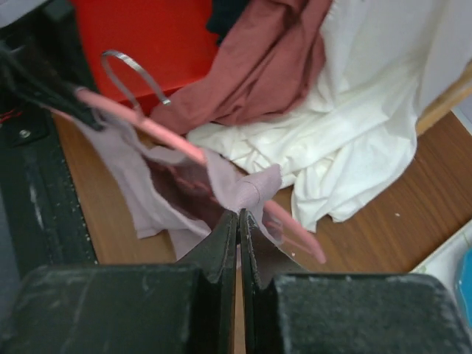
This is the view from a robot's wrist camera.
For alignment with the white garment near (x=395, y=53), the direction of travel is right.
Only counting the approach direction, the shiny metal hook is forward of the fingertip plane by 33 centimetres.
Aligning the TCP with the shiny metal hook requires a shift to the left.
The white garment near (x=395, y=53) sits 39 centimetres from the camera.
